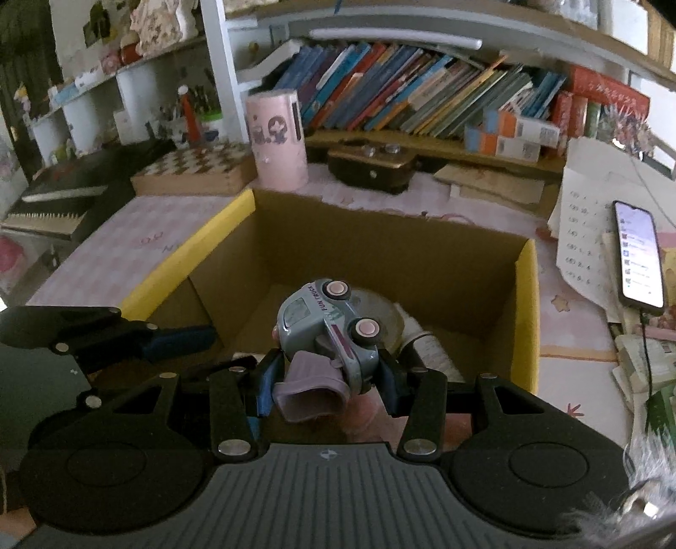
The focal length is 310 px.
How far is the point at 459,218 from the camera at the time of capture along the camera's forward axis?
41.6 cm

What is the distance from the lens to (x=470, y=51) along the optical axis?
422 millimetres

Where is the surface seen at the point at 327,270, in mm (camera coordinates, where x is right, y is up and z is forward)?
(1, 10, 296)

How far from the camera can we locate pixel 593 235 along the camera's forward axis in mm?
298

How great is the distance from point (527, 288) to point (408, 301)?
12.2 cm

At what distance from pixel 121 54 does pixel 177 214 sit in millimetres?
617

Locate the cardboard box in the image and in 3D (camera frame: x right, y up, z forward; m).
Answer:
(380, 254), at (0.044, 0.022, 0.253)

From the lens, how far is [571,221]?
0.32 m

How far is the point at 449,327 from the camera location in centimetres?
27.5

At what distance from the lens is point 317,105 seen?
0.59 meters

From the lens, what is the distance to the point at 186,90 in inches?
22.57

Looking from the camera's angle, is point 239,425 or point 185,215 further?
point 185,215

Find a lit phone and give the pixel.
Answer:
(640, 254)

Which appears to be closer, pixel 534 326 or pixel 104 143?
pixel 534 326

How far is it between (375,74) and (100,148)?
3.081ft

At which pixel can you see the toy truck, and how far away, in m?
[325, 321], 0.132 m

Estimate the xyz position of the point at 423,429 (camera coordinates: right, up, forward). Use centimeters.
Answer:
(2.2, -3.3, 6.3)

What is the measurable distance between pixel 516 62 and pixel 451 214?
0.36 m

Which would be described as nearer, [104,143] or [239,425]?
[239,425]

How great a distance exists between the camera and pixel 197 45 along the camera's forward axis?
67.1cm
